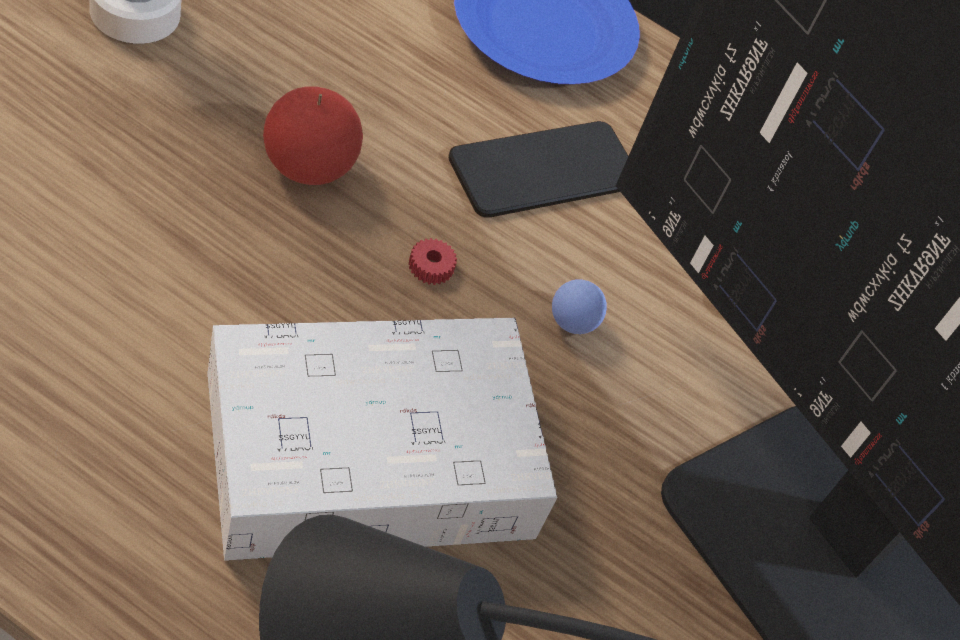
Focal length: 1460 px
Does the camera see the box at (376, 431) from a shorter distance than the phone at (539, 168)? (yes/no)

yes

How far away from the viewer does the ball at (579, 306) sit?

The ball at (579, 306) sits about 112.3 cm away.

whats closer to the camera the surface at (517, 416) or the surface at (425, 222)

Looks like the surface at (517, 416).

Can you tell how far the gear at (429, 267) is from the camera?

Somewhere near 114.6 cm.

